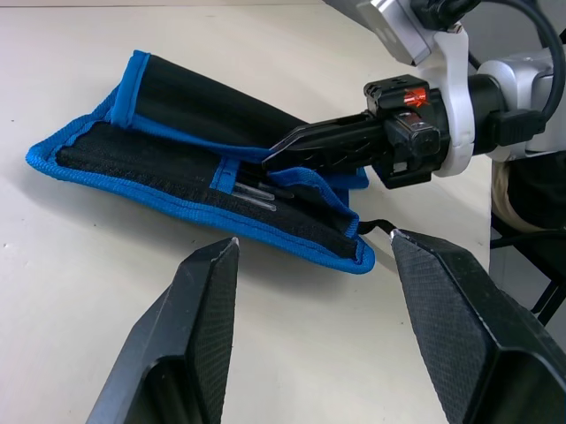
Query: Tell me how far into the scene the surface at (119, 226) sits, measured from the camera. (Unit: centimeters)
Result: 15.4
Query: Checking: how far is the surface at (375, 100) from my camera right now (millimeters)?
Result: 190
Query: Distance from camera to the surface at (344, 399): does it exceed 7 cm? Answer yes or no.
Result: yes
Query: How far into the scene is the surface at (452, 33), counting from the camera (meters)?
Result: 0.171
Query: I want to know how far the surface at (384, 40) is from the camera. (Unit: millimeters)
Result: 193
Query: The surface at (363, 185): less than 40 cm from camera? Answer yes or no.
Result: yes
